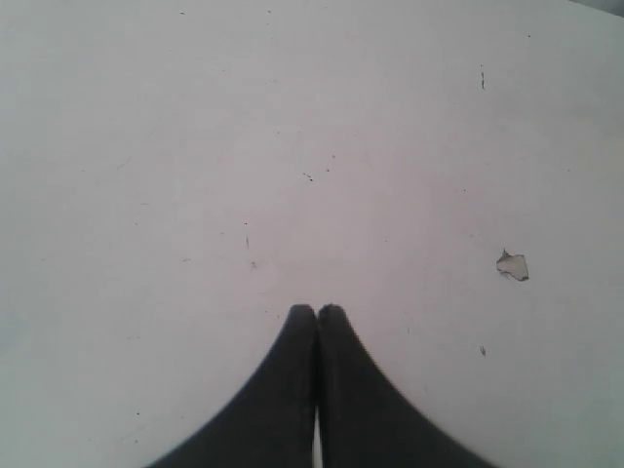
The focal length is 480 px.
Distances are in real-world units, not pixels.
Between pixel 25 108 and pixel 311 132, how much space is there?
18.9cm

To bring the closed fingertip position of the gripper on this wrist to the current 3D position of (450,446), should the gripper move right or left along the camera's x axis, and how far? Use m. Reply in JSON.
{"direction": "right", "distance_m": 0.017}

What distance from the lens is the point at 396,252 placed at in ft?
0.969

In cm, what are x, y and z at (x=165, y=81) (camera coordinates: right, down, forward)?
(-10.8, -9.7, 35.9)

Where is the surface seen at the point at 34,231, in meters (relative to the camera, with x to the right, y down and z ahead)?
(-0.146, 0.010, 0.255)

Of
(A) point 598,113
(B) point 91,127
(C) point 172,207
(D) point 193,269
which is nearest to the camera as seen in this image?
(D) point 193,269

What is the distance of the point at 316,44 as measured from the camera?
0.436 metres

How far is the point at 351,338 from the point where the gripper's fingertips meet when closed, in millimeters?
24

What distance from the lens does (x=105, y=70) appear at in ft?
1.158

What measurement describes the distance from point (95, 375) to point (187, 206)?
0.107 metres

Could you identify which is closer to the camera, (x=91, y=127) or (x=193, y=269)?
(x=193, y=269)

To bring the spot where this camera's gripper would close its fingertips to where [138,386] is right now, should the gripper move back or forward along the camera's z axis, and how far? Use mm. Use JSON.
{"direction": "forward", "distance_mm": 96}

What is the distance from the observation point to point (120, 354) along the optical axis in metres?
0.223

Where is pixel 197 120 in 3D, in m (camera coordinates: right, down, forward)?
(-0.080, -0.064, 0.337)

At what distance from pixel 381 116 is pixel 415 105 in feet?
0.127

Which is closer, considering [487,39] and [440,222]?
[440,222]

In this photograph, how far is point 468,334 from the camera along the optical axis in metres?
0.266

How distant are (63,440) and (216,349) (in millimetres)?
71

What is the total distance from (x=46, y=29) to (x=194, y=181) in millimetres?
191

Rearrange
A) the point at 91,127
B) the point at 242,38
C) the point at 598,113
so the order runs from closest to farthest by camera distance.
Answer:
1. the point at 91,127
2. the point at 242,38
3. the point at 598,113

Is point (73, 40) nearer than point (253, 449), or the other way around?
point (253, 449)

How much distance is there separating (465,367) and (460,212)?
11.4cm

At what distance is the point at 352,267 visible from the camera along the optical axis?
11.04 inches

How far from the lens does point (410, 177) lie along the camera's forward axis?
343 millimetres

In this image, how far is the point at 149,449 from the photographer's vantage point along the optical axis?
200 mm

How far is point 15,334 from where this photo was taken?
22.0 centimetres

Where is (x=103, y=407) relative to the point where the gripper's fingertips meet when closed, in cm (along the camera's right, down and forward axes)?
(-9.0, 5.1, 8.8)
